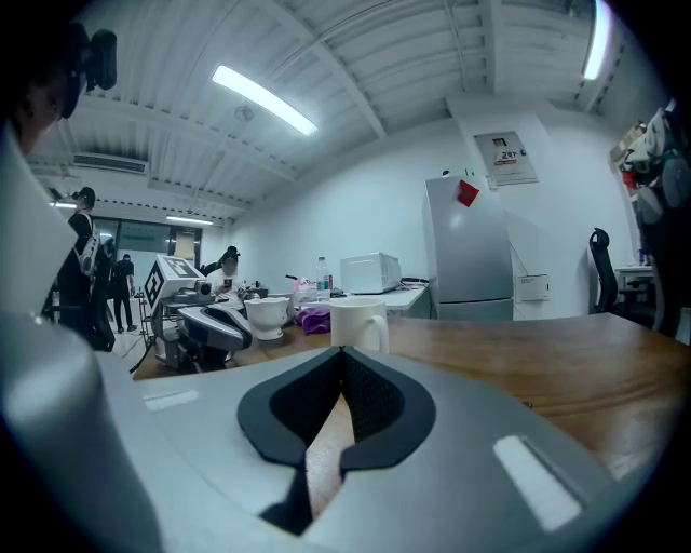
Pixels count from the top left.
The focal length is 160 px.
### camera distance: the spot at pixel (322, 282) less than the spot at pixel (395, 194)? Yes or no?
Yes

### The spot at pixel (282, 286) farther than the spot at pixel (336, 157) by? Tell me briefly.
That's about 1.6 feet.

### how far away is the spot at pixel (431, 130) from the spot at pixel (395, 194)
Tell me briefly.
About 3.1 feet apart.

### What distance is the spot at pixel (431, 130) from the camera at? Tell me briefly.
About 4.6 feet.

